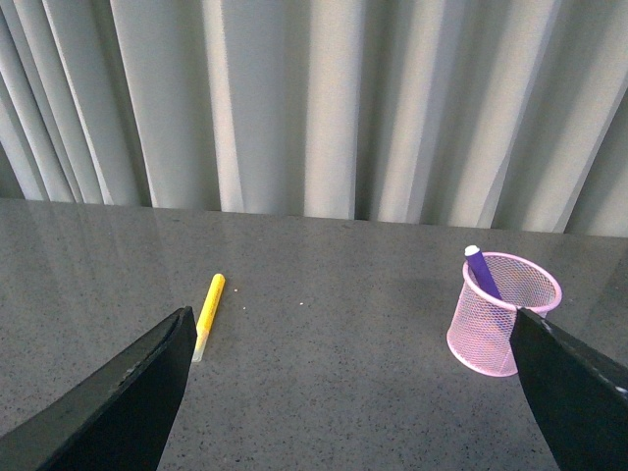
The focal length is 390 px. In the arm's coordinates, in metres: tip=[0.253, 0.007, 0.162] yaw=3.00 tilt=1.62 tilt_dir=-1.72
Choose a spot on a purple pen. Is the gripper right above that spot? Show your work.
Purple pen: at (476, 260)
Where the gripper would land: below the image
Offset right in the image ≈ 0.154 m
Offset up in the image ≈ 0.249 m
Image right, in the arm's axes = (cos(yaw), sin(yaw)) = (cos(3.00), sin(3.00)) = (-0.990, 0.141)
Image up, in the arm's axes = (-sin(yaw), cos(yaw)) = (-0.141, -0.990)
Move = offset right · image right + offset up · image up = 0.154 · (-0.990, 0.141) + 0.249 · (-0.141, -0.990) = (-0.188, -0.225) m
New position = tip + move = (0.253, 0.007) + (-0.188, -0.225) = (0.065, -0.218) m
Length of the move = √((-0.188)² + (-0.225)²) = 0.293 m
Lined up (within 0.02 m)? 0.293 ≥ 0.02, so no
